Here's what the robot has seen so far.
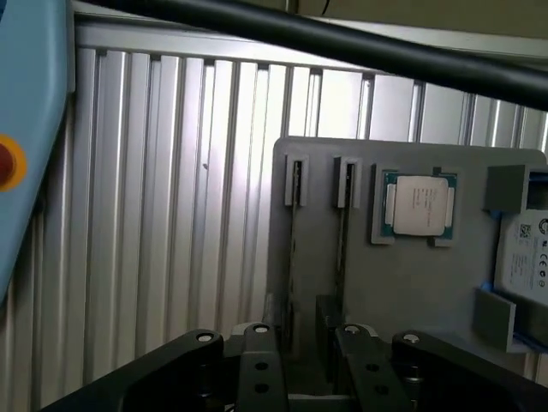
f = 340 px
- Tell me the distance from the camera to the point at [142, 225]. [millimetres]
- 257 mm.
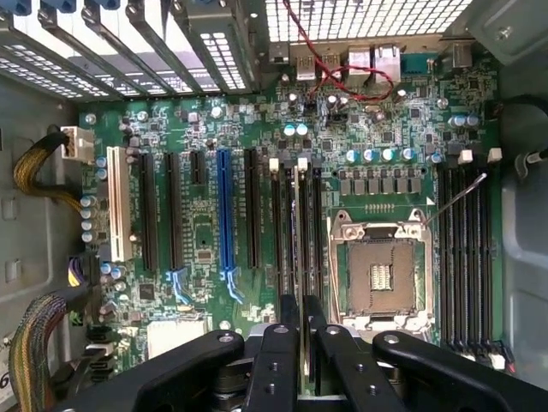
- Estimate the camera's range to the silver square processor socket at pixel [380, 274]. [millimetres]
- 256 mm, roughly.
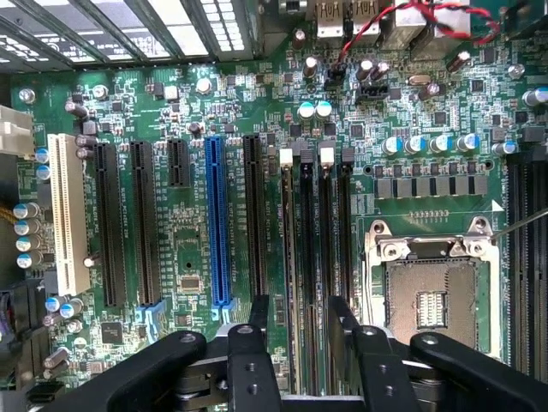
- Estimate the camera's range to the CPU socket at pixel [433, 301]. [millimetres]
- The CPU socket at pixel [433, 301] sits about 187 mm away.
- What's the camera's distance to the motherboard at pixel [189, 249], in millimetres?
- I'd estimate 191 mm.
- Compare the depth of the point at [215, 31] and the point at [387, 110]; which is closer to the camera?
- The point at [215, 31] is closer.
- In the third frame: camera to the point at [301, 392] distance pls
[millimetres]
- Depth: 190 mm.
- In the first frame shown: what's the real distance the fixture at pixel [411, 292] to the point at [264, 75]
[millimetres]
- My estimate is 200 mm.
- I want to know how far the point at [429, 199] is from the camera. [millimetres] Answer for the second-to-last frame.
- About 254 mm from the camera.
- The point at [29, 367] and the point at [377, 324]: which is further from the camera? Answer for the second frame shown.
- the point at [377, 324]
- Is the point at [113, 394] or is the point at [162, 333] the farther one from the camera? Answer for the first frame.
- My answer is the point at [162, 333].
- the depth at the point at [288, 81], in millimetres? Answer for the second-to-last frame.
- I'd estimate 248 mm.
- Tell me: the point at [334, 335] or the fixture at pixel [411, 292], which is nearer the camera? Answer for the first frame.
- The point at [334, 335], it seems.
